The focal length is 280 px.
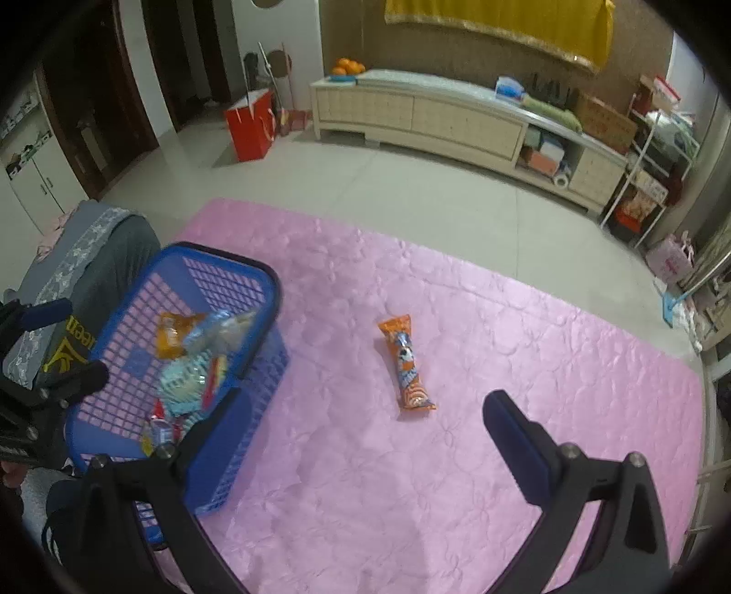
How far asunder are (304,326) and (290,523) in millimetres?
224

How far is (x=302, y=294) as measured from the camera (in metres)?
0.346

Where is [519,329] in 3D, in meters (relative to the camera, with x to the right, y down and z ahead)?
(0.194, 0.024, 0.317)

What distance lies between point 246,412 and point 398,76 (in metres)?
1.539

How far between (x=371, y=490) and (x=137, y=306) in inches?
11.87

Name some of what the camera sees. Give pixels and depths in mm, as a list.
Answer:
- pink tablecloth (526, 366): 292 mm

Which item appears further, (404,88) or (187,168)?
(187,168)

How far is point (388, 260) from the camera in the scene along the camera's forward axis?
14.61 inches

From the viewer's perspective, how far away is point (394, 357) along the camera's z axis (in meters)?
0.289

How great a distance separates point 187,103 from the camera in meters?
2.205

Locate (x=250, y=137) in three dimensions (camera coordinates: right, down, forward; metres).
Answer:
(-0.615, -0.919, 1.190)

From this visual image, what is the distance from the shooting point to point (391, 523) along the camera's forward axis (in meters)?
0.213

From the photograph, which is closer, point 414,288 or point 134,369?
point 134,369

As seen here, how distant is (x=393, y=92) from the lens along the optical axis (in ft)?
3.331

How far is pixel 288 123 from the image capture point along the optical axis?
148.0 cm

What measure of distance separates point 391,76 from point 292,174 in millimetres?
724

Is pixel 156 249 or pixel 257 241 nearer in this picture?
pixel 257 241

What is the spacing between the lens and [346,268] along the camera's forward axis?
365 millimetres
